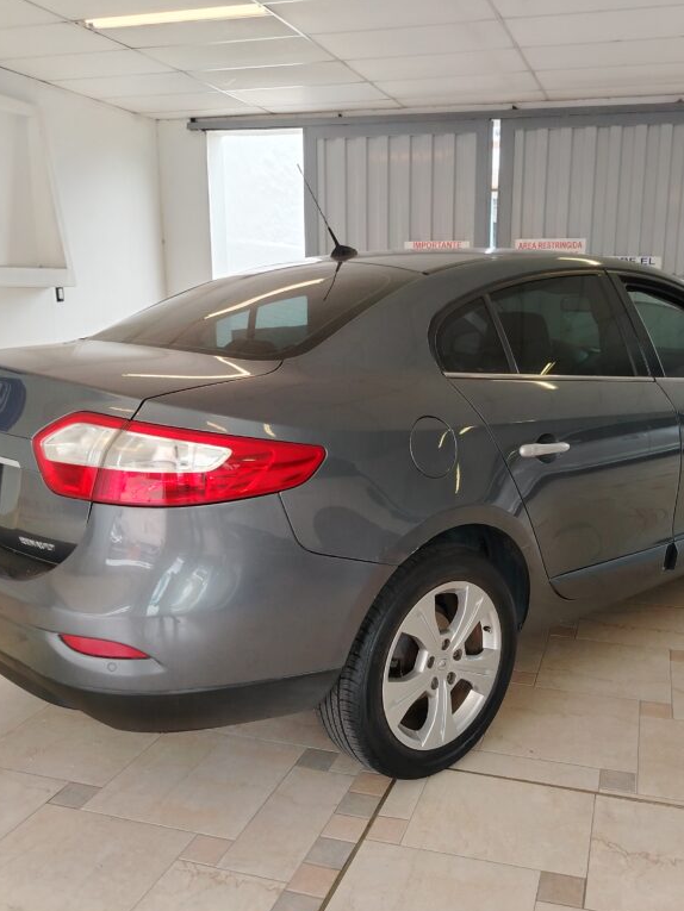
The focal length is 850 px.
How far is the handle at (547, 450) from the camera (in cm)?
245.5
